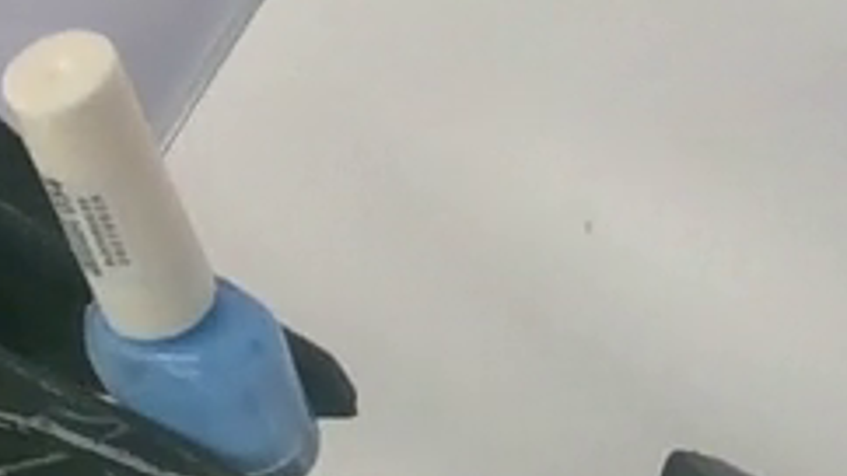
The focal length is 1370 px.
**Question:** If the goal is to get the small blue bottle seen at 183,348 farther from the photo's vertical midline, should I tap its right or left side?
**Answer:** right

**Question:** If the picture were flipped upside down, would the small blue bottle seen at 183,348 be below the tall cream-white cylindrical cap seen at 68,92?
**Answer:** no

